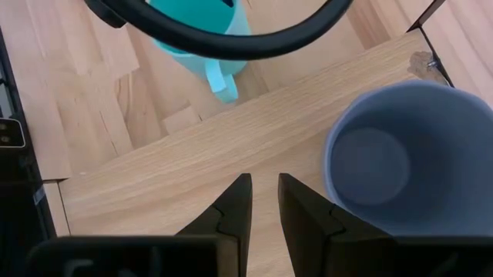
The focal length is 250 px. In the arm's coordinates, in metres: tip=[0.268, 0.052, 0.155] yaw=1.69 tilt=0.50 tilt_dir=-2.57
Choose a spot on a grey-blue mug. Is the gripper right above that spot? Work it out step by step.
Grey-blue mug: at (389, 161)
Where the gripper would land: (291, 171)
Error right in the image ≈ 0.083 m
Error up in the image ≈ 0.010 m
Image right, in the arm's axes = (cos(yaw), sin(yaw)) = (cos(1.69), sin(1.69)) = (-0.119, 0.993)
Image up, in the arm's axes = (-sin(yaw), cos(yaw)) = (-0.993, -0.119)
Move = error right * image right + error up * image up = 0.083 * (-0.119, 0.993) + 0.010 * (-0.993, -0.119) = (-0.020, 0.081) m
New position = tip + move = (0.268, 0.052) + (-0.020, 0.081) = (0.248, 0.133) m
Distance to move = sqrt((-0.020)^2 + 0.081^2) = 0.083 m
Lined up (within 0.02 m)? 0.083 >= 0.02, so no
